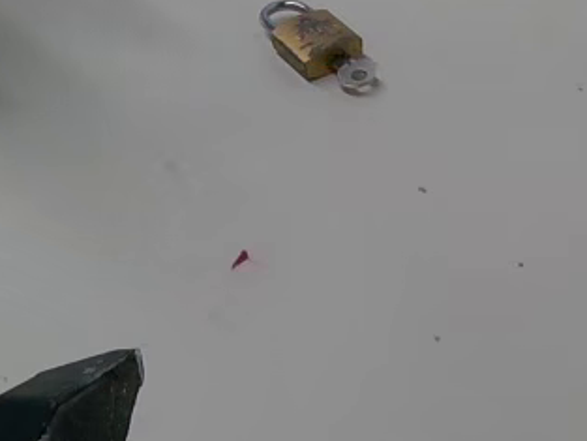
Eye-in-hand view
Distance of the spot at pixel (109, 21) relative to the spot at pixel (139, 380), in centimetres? Close to 22.1 centimetres.
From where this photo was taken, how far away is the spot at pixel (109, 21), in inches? Close to 11.6 inches.
